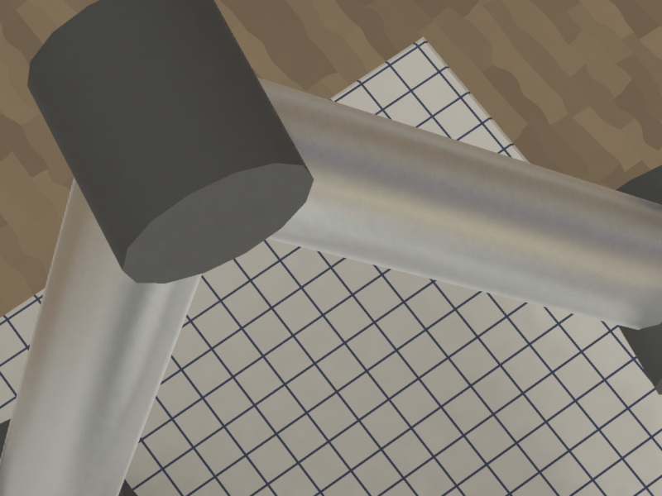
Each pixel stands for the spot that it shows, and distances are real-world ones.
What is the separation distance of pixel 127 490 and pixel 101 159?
1.218ft

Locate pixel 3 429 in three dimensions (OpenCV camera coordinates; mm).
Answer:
(-130, 72, 957)

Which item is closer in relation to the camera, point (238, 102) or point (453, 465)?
point (238, 102)

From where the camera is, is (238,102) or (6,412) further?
(6,412)

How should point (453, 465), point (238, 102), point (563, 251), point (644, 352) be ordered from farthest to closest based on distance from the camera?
point (453, 465)
point (644, 352)
point (563, 251)
point (238, 102)

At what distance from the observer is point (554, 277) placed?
2.720 feet

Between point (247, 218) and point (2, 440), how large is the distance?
10.95 inches

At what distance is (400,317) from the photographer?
1.105 meters

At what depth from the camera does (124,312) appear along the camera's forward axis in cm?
76.8

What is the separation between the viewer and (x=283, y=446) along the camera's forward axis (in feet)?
3.551

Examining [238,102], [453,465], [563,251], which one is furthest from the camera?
[453,465]

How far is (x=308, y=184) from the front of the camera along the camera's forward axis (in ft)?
2.338

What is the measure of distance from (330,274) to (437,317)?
0.175ft

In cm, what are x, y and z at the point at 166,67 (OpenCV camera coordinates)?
(-4.7, -5.2, 69.2)

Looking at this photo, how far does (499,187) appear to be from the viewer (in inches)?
31.43

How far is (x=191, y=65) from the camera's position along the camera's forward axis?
694 millimetres

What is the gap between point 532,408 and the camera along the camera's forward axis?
3.569ft

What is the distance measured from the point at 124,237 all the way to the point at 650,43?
126.5 cm

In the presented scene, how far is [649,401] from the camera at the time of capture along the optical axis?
42.86 inches

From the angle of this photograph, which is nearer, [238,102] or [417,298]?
[238,102]

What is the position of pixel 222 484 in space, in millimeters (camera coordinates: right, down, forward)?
(-49, 106, 1076)

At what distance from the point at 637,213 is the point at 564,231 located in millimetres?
48

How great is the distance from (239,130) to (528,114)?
1.210m
